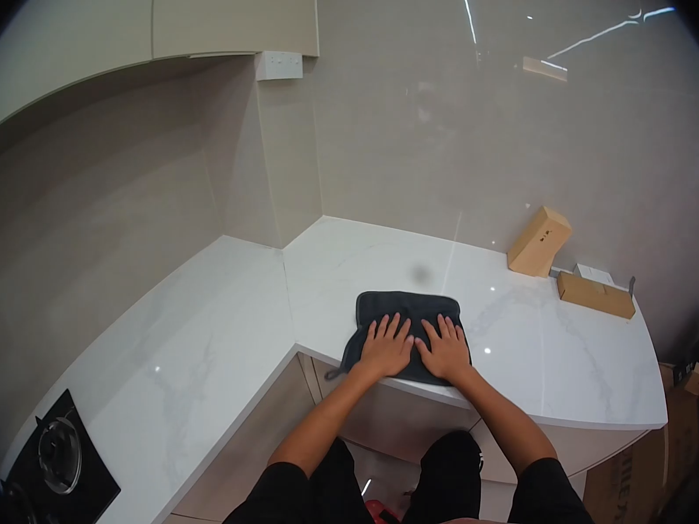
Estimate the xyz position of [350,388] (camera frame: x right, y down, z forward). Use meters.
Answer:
(0.002, 0.219, 0.432)

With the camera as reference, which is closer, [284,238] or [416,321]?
[416,321]

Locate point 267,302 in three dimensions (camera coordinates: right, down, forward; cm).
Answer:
(-22.3, 11.0, 70.4)

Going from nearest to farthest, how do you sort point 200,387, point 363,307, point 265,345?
point 200,387, point 265,345, point 363,307

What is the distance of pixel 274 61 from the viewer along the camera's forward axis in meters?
0.57

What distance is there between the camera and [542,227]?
651mm

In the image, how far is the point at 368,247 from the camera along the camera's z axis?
0.90 metres

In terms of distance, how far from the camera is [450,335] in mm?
570

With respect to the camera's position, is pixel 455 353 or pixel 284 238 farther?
pixel 284 238

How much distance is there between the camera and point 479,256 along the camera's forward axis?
0.83 m

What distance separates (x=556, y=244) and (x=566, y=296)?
0.16 m

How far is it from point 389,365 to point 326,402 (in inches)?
5.64

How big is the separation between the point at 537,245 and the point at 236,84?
102.3 cm

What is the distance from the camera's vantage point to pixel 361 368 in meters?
0.48

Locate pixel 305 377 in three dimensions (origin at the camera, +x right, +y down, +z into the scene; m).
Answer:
(-0.126, 0.331, 0.721)

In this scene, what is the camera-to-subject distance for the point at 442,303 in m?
0.67

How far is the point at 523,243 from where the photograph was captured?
0.73 m

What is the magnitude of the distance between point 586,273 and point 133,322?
4.829 ft

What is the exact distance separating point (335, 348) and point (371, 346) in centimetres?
7.9

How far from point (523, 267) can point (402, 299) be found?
17.22 inches

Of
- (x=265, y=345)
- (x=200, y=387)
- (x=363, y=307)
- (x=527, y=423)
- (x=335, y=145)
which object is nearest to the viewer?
(x=527, y=423)

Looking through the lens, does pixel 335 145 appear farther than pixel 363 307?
Yes

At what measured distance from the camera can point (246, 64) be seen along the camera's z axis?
0.56 m
